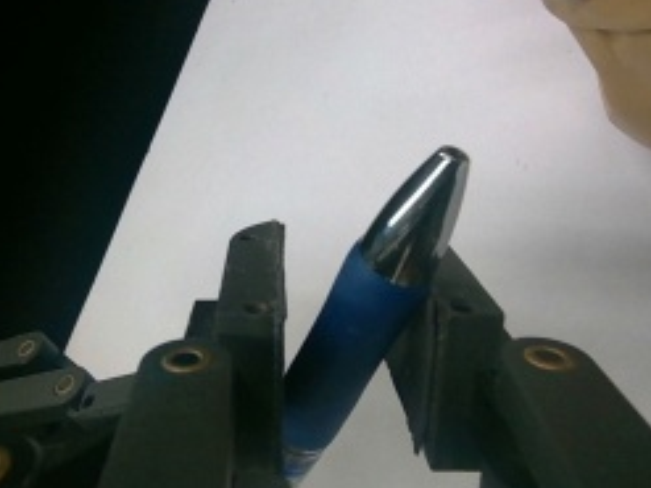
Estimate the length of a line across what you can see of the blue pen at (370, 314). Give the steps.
True span ≈ 1.1 cm
Opposite edges: (333, 289), (399, 333)
Apparent span = √((399 − 333)² + (333 − 289)²) = 79 px
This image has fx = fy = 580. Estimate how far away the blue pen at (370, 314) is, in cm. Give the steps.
Distance = focal length × true span / apparent span = 580 × 1.1 / 79 = 8.1 cm
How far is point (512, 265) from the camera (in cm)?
18.1
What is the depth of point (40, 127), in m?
1.019
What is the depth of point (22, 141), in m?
1.006
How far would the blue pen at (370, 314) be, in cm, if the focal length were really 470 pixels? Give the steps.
Distance = focal length × true span / apparent span = 470 × 1.1 / 79 = 6.5 cm
